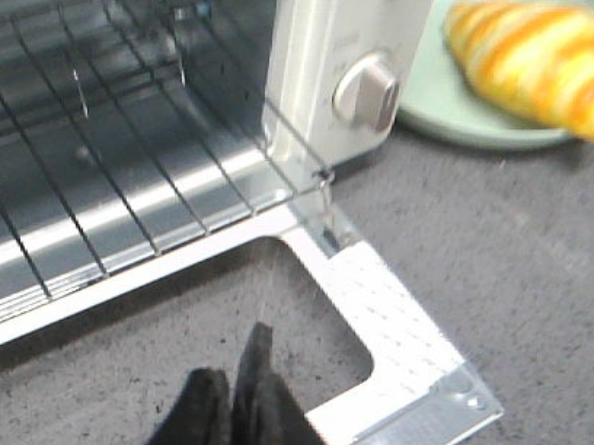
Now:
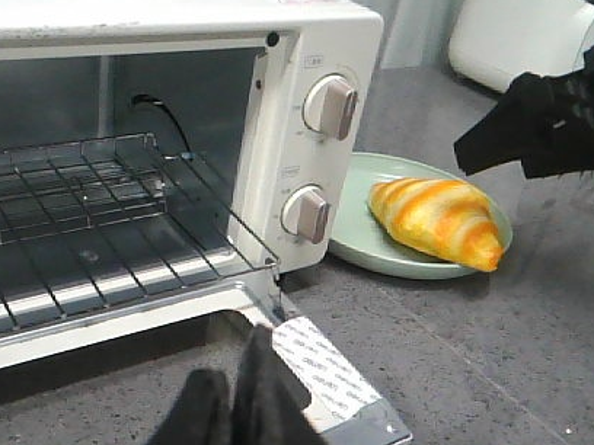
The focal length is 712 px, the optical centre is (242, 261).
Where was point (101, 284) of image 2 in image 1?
[103, 211]
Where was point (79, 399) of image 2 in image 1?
[90, 358]
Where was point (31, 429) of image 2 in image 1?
[35, 406]
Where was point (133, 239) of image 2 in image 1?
[142, 124]
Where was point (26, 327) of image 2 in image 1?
[13, 288]
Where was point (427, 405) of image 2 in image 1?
[515, 335]
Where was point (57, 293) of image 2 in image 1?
[48, 230]
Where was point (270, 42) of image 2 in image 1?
out of view
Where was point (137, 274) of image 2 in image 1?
[148, 191]
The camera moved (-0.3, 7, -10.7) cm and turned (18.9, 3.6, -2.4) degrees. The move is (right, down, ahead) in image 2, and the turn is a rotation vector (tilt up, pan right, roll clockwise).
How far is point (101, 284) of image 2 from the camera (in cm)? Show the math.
Same point in image 1: (103, 211)
Lens distortion: small
Corrected for the turn = (103, 211) rotated by (-18.9, -3.6, 2.4) degrees = (48, 444)
Parallax in y = 444 - 284 = 160 px
Pixels from centre = 444 - 261 = 183 px
Depth = (focal length · move down - pixels from centre · move ahead) / parallax = (712 · 7 - 183 · (-10.7)) / 160 = (4984 - (-1958.1)) / 160 = 6942.1 / 160 = 43.4 cm
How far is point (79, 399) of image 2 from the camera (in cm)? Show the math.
Same point in image 1: (90, 358)
Lens distortion: small
Corrected for the turn = (90, 358) rotated by (-18.9, -3.6, 2.4) degrees = (13, 614)
Parallax in y = 614 - 399 = 215 px
Pixels from centre = 614 - 261 = 353 px
Depth = (focal length · move down - pixels from centre · move ahead) / parallax = (712 · 7 - 353 · (-10.7)) / 215 = (4984 - (-3777.1)) / 215 = 8761.1 / 215 = 40.7 cm
